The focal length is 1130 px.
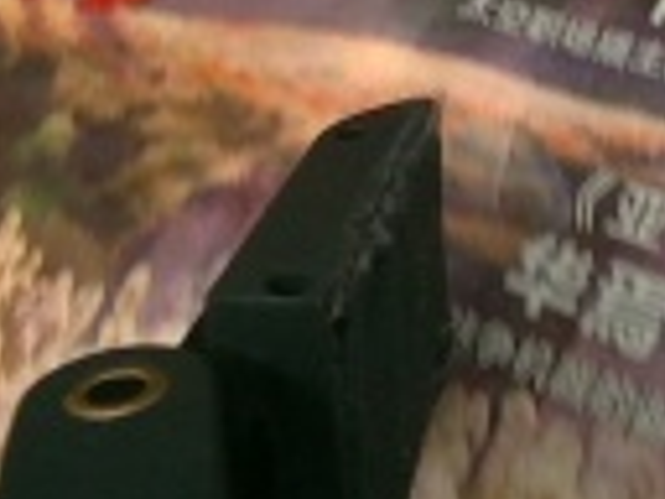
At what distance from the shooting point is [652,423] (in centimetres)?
8.7

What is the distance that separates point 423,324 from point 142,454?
0.029 meters

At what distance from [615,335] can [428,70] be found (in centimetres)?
3.5

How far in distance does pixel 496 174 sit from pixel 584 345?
18 mm

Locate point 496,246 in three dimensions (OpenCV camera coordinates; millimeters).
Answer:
(14, 0, 99)

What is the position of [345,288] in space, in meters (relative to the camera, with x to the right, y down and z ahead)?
(0.001, 0.002, 0.073)

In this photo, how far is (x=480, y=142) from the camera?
0.340 feet

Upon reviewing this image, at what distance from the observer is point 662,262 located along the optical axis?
92mm

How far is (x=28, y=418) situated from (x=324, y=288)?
0.018m

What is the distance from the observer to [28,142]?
0.127 m

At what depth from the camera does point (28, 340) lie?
0.370 ft

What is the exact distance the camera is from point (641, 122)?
0.320 ft

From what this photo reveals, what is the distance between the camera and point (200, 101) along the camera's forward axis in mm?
121

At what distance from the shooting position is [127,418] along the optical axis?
6.9cm

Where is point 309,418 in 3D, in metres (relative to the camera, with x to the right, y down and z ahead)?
(-0.001, 0.010, 0.073)

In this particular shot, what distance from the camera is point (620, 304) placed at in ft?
0.302

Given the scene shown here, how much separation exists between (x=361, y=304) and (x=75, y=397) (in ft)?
0.057
